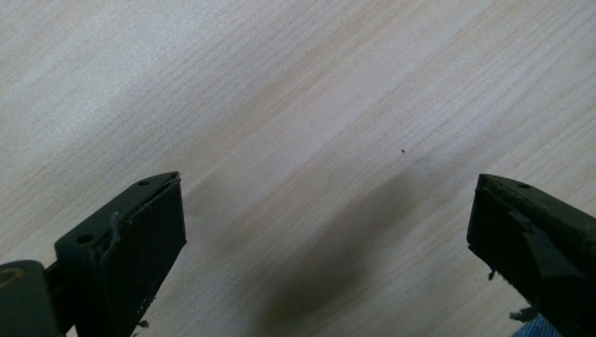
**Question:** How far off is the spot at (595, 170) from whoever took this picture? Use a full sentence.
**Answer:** The distance from the camera to the spot at (595, 170) is 12.0cm.

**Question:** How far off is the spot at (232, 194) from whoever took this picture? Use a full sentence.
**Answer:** The distance from the camera to the spot at (232, 194) is 10.8cm.

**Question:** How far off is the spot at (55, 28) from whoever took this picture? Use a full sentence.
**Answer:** The distance from the camera to the spot at (55, 28) is 9.9cm.

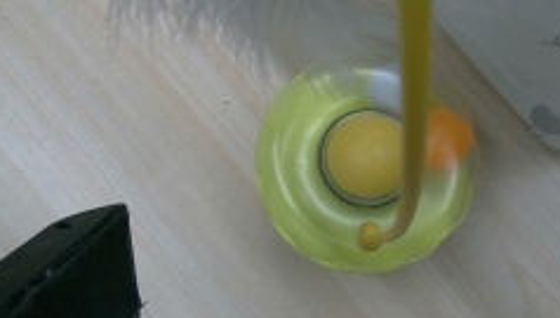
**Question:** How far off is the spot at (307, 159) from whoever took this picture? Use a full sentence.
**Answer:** The distance from the camera to the spot at (307, 159) is 19.2cm.

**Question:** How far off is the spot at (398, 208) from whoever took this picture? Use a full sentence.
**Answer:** The distance from the camera to the spot at (398, 208) is 18.5cm.

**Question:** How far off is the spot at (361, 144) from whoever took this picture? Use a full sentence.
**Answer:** The distance from the camera to the spot at (361, 144) is 18.5cm.

